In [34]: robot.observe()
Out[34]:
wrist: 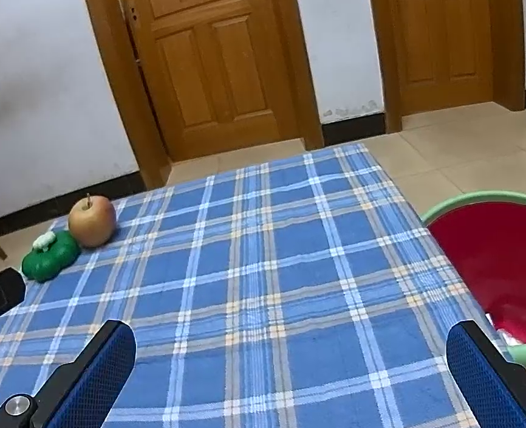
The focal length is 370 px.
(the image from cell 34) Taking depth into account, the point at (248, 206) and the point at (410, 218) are 20 centimetres apart.
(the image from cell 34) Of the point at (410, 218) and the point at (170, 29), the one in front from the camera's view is the point at (410, 218).
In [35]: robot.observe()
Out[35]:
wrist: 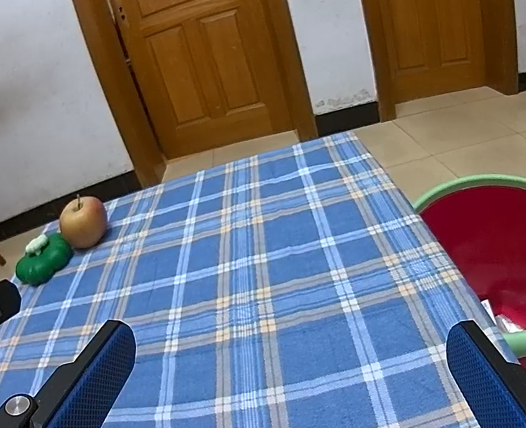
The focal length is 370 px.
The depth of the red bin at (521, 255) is 41 centimetres.
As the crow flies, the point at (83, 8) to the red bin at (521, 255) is 191 centimetres.
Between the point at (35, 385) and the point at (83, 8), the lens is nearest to the point at (35, 385).
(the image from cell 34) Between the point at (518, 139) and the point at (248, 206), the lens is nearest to the point at (248, 206).
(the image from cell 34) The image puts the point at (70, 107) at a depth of 173 centimetres.
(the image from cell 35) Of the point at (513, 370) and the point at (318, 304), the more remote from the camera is the point at (318, 304).
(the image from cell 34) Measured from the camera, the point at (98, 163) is 191 centimetres away.
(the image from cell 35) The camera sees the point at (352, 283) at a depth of 30 centimetres.
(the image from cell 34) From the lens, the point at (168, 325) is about 33 centimetres away.
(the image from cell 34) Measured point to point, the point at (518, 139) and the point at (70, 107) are 234 centimetres apart.
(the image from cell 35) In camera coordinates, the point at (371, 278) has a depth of 30 centimetres.
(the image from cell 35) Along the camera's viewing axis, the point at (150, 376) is 27 centimetres out.
